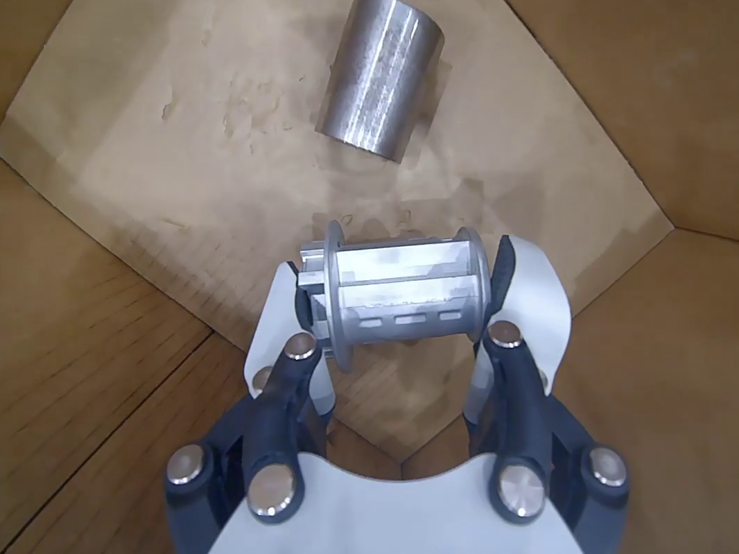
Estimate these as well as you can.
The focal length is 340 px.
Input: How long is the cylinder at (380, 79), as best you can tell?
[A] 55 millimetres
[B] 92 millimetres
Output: A
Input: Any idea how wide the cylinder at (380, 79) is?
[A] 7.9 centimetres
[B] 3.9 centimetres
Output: B
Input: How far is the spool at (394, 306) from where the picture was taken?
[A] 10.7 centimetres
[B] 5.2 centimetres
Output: A
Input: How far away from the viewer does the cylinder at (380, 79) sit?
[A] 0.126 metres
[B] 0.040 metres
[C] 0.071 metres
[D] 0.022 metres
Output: A
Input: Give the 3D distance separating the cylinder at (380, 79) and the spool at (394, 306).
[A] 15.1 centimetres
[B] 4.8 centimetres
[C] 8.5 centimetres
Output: C
